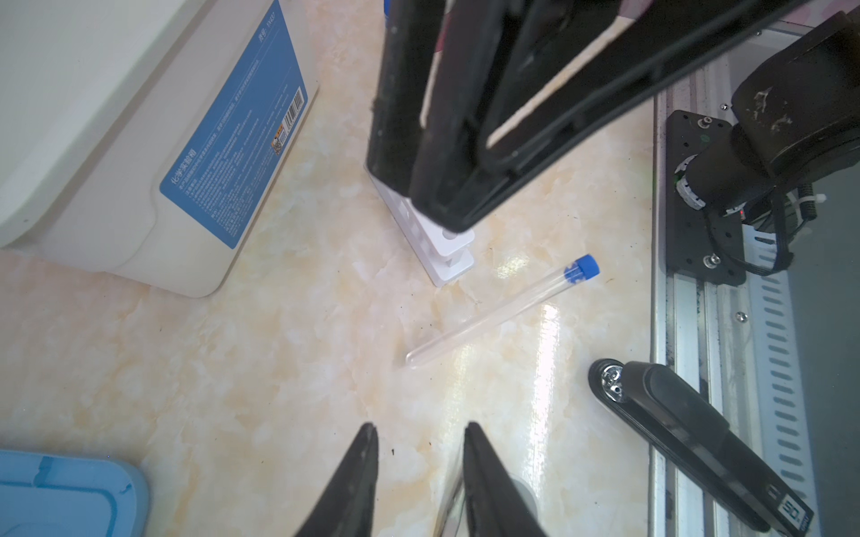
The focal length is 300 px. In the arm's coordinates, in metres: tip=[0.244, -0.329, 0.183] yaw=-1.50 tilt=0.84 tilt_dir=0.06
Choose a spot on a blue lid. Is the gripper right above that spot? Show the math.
Blue lid: pixel (96, 504)
Spot straight below the gripper: (413, 410)
Error right in the image ≈ -0.238 m
Error up in the image ≈ -0.060 m
Image right, in the arm's axes = (cos(yaw), sin(yaw)) = (cos(-1.50), sin(-1.50)) = (0.071, -0.997)
Image up, in the arm's axes = (-sin(yaw), cos(yaw)) = (0.997, 0.071)
Move = error right × image right + error up × image up = -0.238 × (0.071, -0.997) + (-0.060) × (0.997, 0.071) = (-0.077, 0.233) m
Goal = tip + move = (0.244, -0.329) + (-0.077, 0.233) = (0.167, -0.096) m
Distance to move = √((-0.077)² + 0.233²) = 0.245 m
Lined up (within 0.02 m)? 0.245 ≥ 0.02, so no
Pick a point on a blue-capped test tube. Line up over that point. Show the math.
Blue-capped test tube: pixel (535, 291)
Spot straight below the gripper: (413, 410)
Error right in the image ≈ 0.120 m
Error up in the image ≈ 0.099 m
Image right, in the arm's axes = (cos(yaw), sin(yaw)) = (cos(-1.50), sin(-1.50)) = (0.071, -0.997)
Image up, in the arm's axes = (-sin(yaw), cos(yaw)) = (0.997, 0.071)
Move = error right × image right + error up × image up = 0.120 × (0.071, -0.997) + 0.099 × (0.997, 0.071) = (0.107, -0.113) m
Goal = tip + move = (0.244, -0.329) + (0.107, -0.113) = (0.351, -0.442) m
Distance to move = √(0.107² + (-0.113)²) = 0.156 m
Lined up before moving (within 0.02 m)? 0.156 ≥ 0.02, so no
